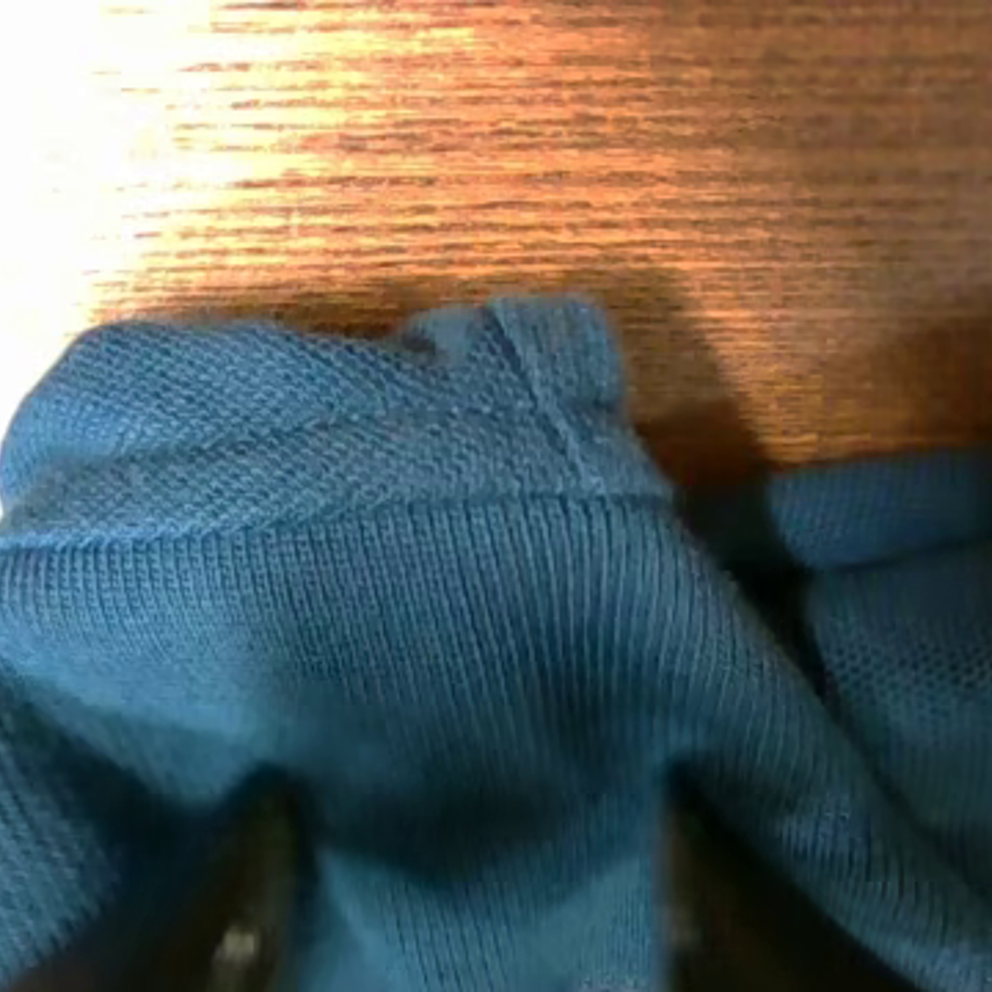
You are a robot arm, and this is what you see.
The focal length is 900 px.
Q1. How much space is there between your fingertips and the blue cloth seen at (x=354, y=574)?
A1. 3.4 centimeters.

